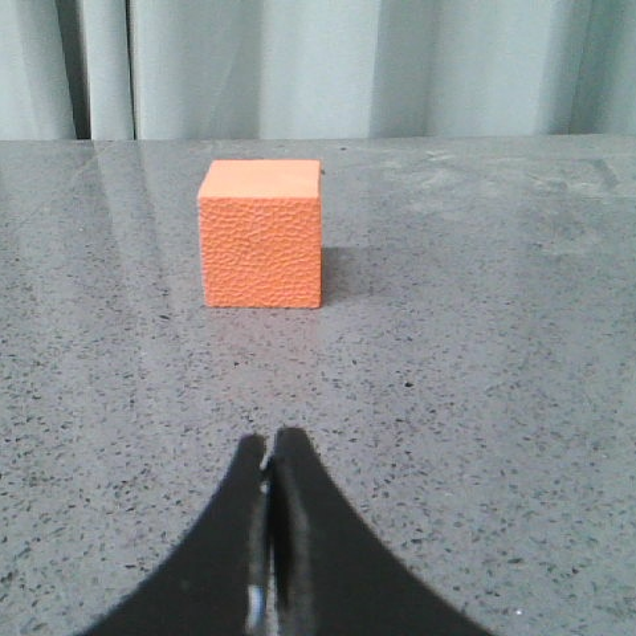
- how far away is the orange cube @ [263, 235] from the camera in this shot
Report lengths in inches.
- 12.4 in.
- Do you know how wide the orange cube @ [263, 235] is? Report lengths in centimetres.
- 5.8 cm.
